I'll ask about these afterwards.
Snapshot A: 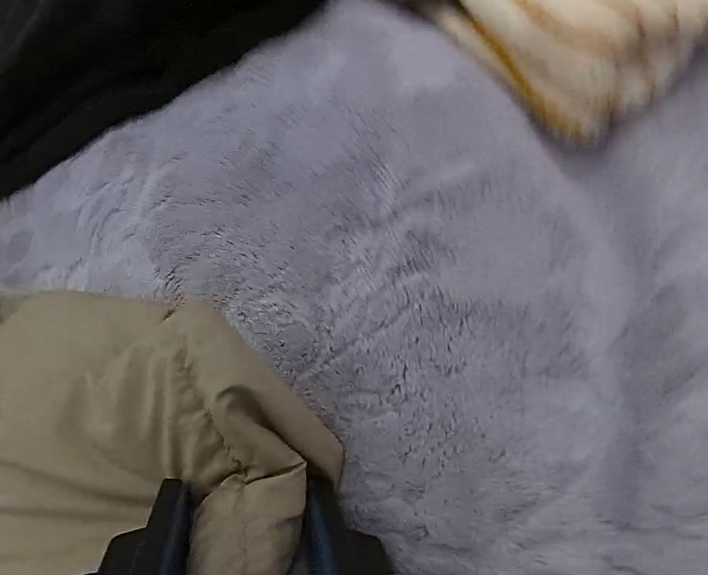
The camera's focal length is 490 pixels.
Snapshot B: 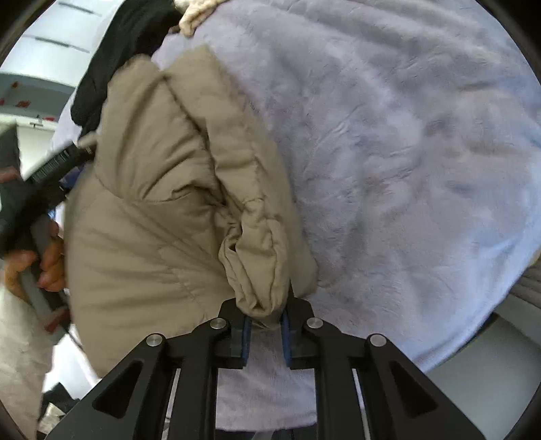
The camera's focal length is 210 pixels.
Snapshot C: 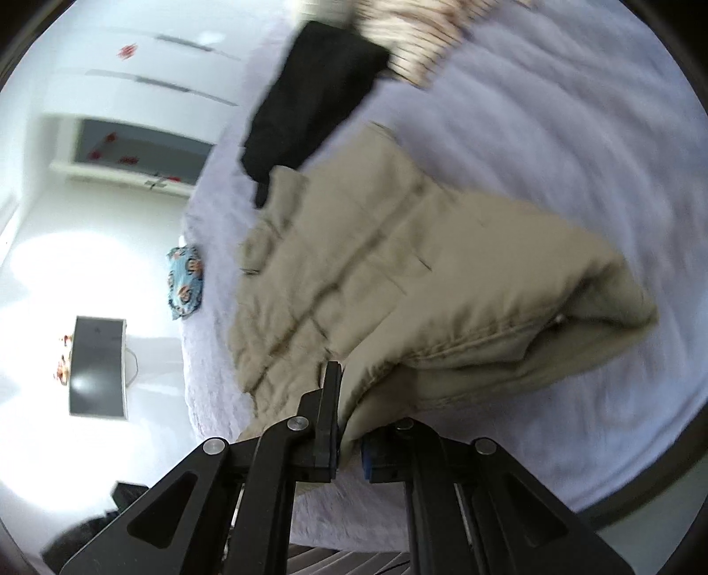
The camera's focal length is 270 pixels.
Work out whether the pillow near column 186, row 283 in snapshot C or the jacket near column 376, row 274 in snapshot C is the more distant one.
The pillow

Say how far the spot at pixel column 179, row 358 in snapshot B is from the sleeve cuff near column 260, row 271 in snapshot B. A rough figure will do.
0.05 m

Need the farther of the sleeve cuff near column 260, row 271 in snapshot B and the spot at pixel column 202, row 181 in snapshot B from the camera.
The spot at pixel column 202, row 181 in snapshot B

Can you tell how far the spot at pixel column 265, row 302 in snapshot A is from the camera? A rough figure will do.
0.15 m

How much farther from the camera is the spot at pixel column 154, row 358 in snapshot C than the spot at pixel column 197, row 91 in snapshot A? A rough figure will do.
1.40 m

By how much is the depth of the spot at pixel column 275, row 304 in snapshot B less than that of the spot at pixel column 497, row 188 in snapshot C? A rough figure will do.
0.17 m

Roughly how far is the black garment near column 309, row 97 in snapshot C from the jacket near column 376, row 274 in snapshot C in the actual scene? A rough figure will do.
0.45 m

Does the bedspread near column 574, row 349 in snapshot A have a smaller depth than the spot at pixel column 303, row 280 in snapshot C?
Yep

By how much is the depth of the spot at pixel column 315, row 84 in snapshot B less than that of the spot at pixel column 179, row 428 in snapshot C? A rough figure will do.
1.31 m

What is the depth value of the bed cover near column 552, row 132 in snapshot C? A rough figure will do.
0.19 m

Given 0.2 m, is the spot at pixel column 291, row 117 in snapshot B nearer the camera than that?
Yep

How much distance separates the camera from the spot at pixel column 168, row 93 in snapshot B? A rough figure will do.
0.13 m

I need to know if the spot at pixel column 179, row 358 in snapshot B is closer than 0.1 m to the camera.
Yep

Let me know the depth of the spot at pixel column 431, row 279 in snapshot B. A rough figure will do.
0.12 m

